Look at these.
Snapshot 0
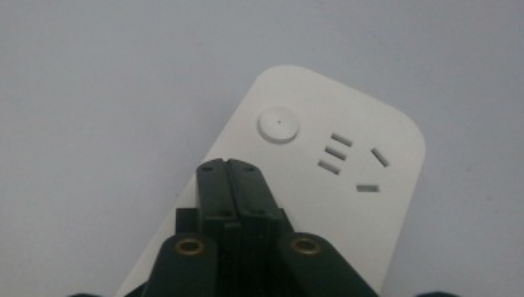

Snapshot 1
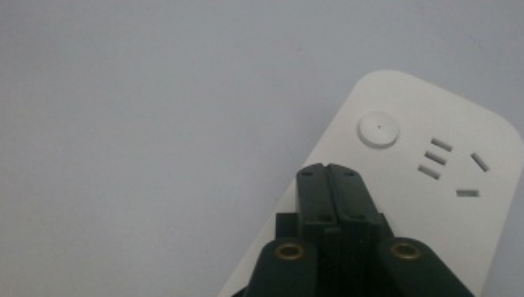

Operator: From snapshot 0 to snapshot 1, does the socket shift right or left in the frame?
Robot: Right
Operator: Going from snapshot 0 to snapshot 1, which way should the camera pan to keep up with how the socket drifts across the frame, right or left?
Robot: Right
